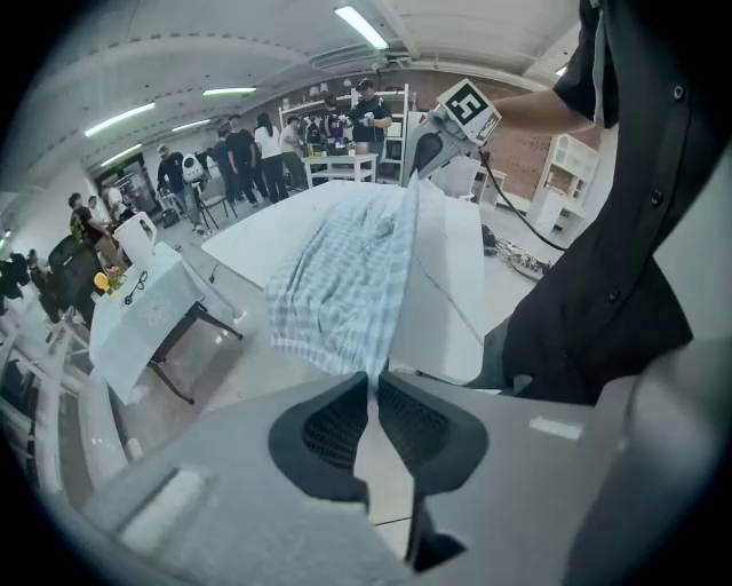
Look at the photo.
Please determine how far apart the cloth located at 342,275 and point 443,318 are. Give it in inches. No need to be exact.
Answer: 6
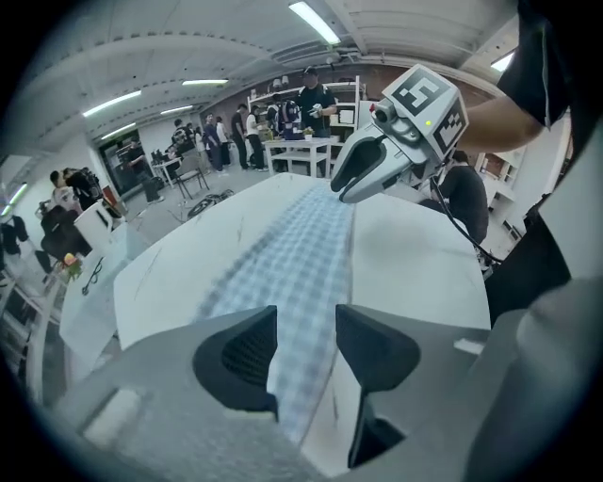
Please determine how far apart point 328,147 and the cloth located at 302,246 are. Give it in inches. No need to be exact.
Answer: 78
